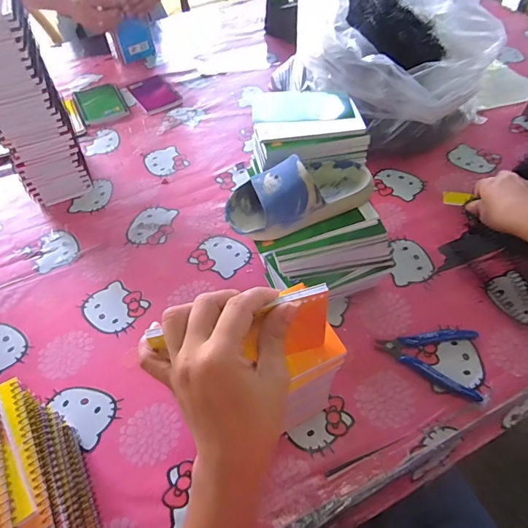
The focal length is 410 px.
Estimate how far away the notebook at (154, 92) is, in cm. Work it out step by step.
Edge pixels: (127, 87), (182, 102)
Actual span across the view ≈ 12.4 cm
Span in pixels = sqrt((182 - 127)^2 + (102 - 87)^2) = 57 px
Distance = focal length * actual span / span in pixels = 410 * 12.4 / 57 = 89.2 cm
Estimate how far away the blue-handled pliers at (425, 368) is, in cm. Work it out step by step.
Edge pixels: (376, 340), (472, 340)
Actual span across the view ≈ 11.4 cm
Span in pixels = 472 - 376 = 96 px
Distance = focal length * actual span / span in pixels = 410 * 11.4 / 96 = 48.7 cm
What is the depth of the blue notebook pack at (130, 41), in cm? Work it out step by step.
Edge pixels: (128, 18), (138, 61)
Actual span across the view ≈ 10.2 cm
Span in pixels = sqrt((138 - 128)^2 + (61 - 18)^2) = 44 px
Distance = focal length * actual span / span in pixels = 410 * 10.2 / 44 = 95.0 cm
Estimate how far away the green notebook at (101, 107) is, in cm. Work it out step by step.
Edge pixels: (78, 111), (124, 98)
Actual span across the view ≈ 10.1 cm
Span in pixels = sqrt((124 - 78)^2 + (111 - 98)^2) = 48 px
Distance = focal length * actual span / span in pixels = 410 * 10.1 / 48 = 86.3 cm
